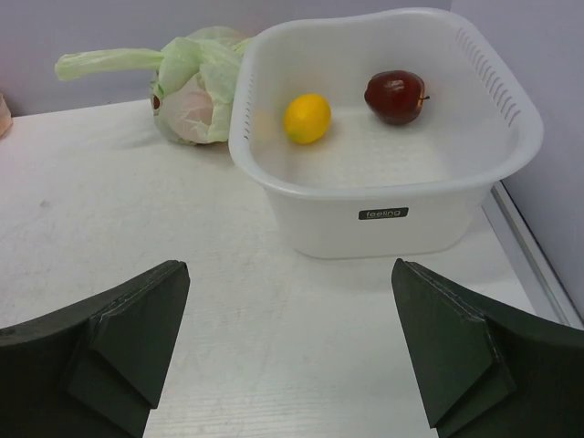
In this image, the depth of pixel (274, 162) is roughly 470 mm.
Pixel (547, 29) sits 410 mm from the camera.
Comparing how far pixel (151, 221) and pixel (306, 398) are from the camera, the farther is pixel (151, 221).
The picture puts pixel (353, 303) at a depth of 389 mm.
The camera sees pixel (106, 252) at a depth of 470 mm.
Looking through the camera, pixel (234, 403) is about 339 mm away.
